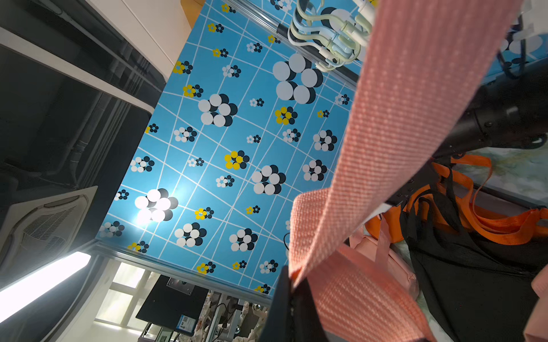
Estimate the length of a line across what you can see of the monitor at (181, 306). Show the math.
Actual size: about 23.0 cm
Opposite edges: (148, 295), (200, 313)
Size in the image = sqrt((200 - 148)^2 + (313 - 295)^2) = 55 px
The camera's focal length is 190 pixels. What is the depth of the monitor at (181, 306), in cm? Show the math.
Distance from the camera = focal length * actual size / size in the image = 190 * 23.0 / 55 = 79.5 cm
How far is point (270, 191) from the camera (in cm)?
87.7
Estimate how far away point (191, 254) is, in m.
0.814
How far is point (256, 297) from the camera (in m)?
0.844
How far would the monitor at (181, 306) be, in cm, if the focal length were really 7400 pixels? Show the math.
Distance from the camera = focal length * actual size / size in the image = 7400 * 23.0 / 55 = 3094.5 cm
